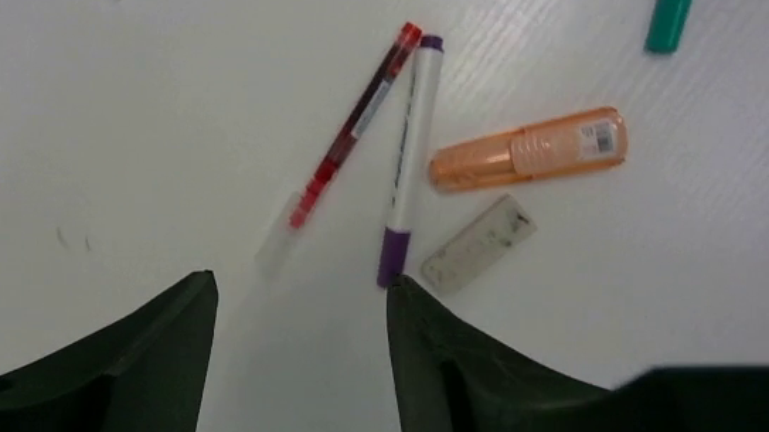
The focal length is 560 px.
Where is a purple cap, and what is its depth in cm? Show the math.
Position in the image: (395, 241)
Opposite edges: (387, 286), (397, 233)
Size in pixels = sqrt((397 - 387)**2 + (286 - 233)**2) = 54 px
Physical size ~ 2.7 cm
Distance from the camera = focal length * physical size / size in pixels = 560 * 2.7 / 54 = 28.0 cm
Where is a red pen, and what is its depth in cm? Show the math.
Position in the image: (298, 210)
Opposite edges: (262, 266), (415, 26)
Size in pixels = sqrt((415 - 262)**2 + (266 - 26)**2) = 285 px
Physical size ~ 14.1 cm
Distance from the camera = focal length * physical size / size in pixels = 560 * 14.1 / 285 = 27.7 cm
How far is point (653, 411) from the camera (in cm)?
3.7
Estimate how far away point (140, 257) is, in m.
0.307
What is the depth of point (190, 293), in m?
0.126
